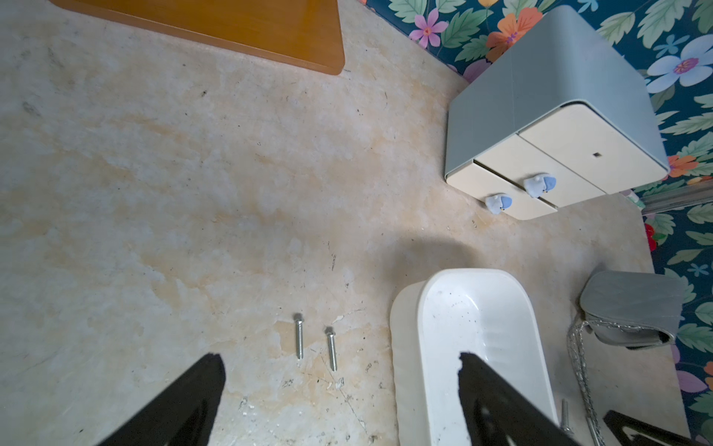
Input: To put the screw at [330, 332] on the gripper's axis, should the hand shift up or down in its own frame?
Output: Down.
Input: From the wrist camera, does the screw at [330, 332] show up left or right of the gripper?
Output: Left.
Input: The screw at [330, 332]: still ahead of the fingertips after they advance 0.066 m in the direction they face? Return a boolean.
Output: True
